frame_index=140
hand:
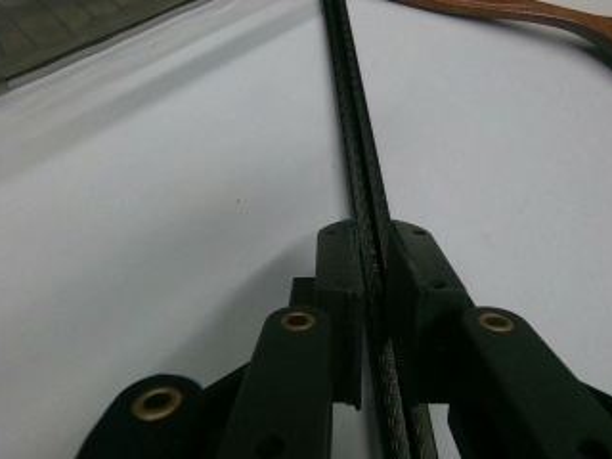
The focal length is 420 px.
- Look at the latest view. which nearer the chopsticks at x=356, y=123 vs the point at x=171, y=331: The point at x=171, y=331
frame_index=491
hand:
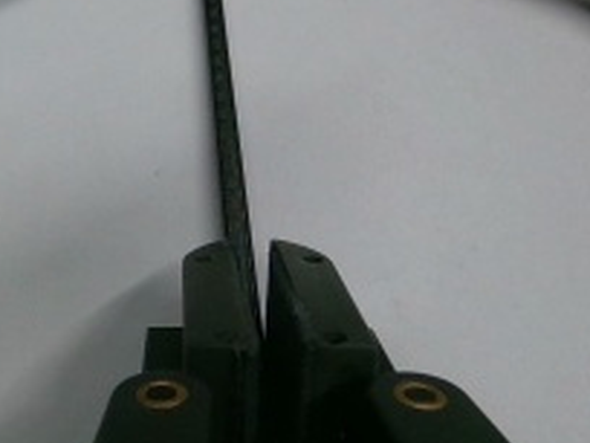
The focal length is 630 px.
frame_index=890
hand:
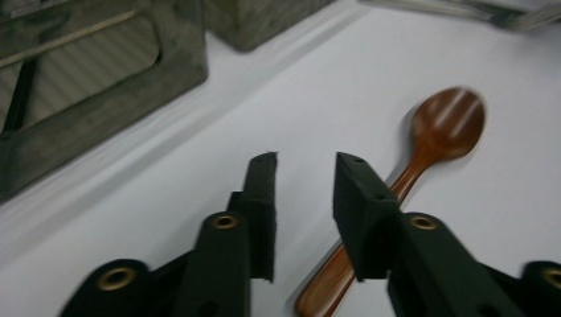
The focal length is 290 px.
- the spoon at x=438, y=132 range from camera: 18 cm
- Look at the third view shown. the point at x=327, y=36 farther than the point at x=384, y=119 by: 4 cm
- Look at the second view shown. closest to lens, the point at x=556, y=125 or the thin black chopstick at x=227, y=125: The thin black chopstick at x=227, y=125
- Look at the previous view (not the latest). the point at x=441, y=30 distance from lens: 17 cm
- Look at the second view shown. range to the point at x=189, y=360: 7 cm
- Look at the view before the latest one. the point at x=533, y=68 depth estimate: 17 cm
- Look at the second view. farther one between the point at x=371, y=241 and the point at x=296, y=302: The point at x=371, y=241
